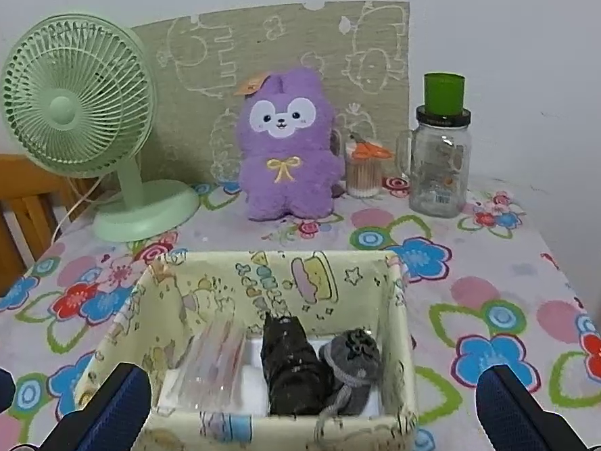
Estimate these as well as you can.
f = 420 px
Suppose you skip the grey pouch except when it is nearer the camera than the purple plush toy. Do you skip the grey pouch?
Answer:
no
To bring the green desk fan into the middle of the view after focusing on the purple plush toy, should I tell the operator to pan left or right?
Answer:
left
With depth measured from the camera, does `depth(the grey pouch) < depth(the green desk fan)` hold?
Answer:
yes
Relative to the green desk fan, is steering to the left a move toward or away from it?
Answer:
toward
